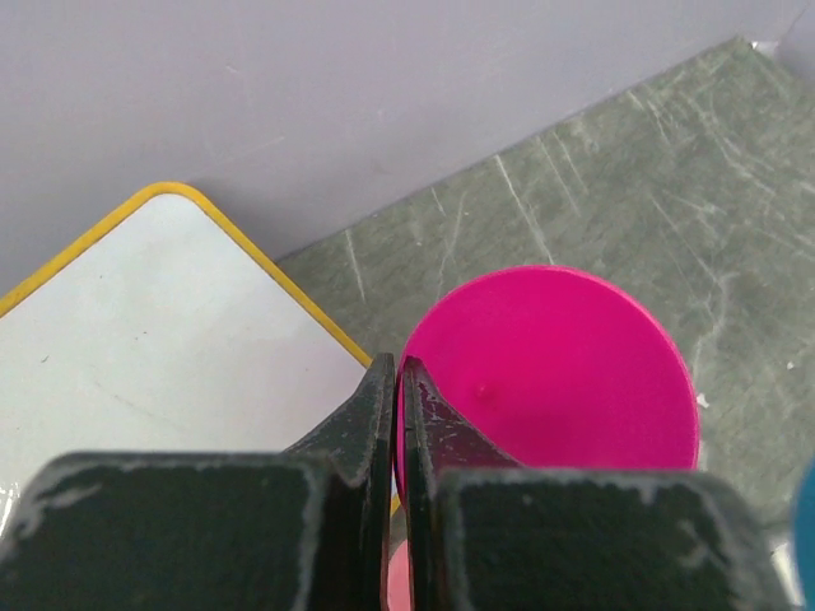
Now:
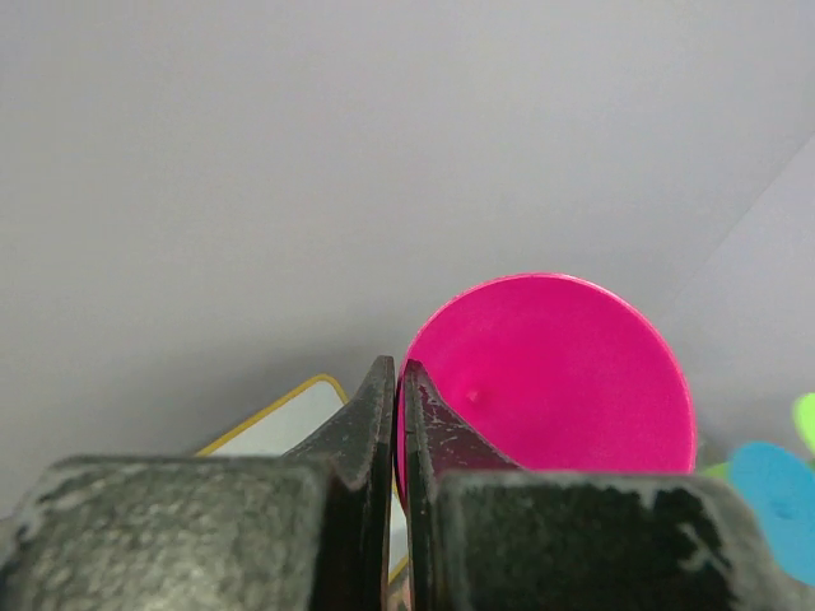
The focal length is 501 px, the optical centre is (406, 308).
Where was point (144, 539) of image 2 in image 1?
on the gripper
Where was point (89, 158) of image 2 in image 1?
out of view
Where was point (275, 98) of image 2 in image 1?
out of view
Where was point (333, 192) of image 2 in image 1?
out of view
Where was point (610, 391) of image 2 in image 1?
moved
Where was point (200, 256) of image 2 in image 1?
out of view
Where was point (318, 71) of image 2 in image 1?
out of view
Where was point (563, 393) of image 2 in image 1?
moved
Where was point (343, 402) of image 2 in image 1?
[224, 230]
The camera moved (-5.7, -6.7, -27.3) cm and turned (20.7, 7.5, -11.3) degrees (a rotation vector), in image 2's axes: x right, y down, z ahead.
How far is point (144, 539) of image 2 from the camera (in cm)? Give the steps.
Match in image 1: it moves with the camera, so can't triangulate
Depth ≈ 3.1 cm
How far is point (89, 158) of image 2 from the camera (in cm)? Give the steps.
Match in image 1: out of view, so can't triangulate
Depth ≈ 28.3 cm
